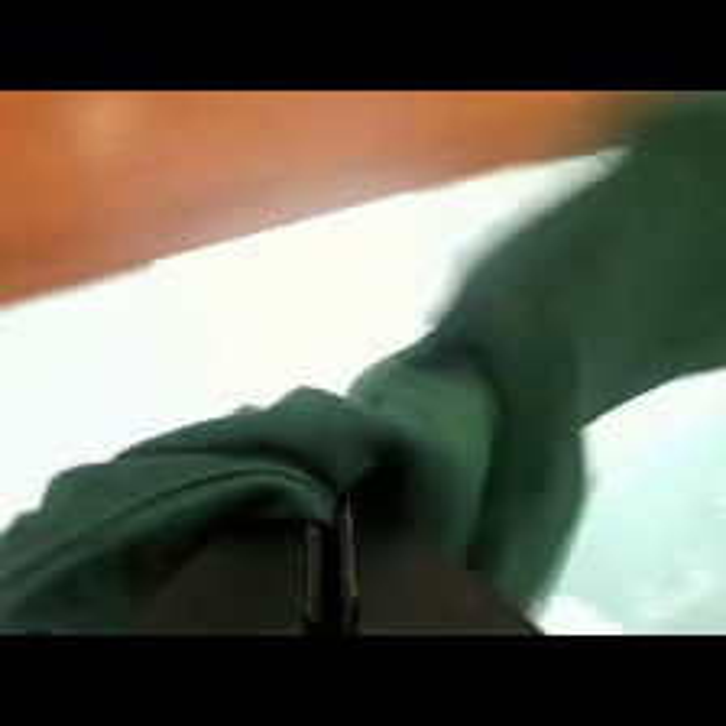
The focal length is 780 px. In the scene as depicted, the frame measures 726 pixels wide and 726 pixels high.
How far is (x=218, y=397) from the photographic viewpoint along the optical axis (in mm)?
720

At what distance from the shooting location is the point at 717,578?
73.2 cm

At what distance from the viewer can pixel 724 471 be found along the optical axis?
80.2 cm

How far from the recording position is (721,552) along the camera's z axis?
2.455 feet

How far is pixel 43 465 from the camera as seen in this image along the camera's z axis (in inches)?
25.53

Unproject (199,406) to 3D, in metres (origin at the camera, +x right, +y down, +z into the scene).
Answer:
(-0.127, 0.028, 0.710)

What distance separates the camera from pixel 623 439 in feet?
2.60

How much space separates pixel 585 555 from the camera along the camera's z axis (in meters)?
0.72

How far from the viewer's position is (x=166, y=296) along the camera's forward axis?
76.8 centimetres

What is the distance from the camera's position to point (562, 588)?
2.277 ft
